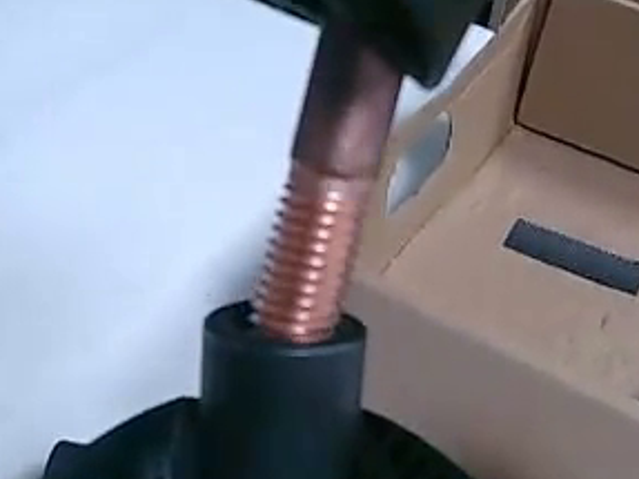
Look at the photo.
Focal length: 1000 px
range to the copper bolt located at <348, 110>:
11.1 cm
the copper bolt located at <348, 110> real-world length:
3.5 cm
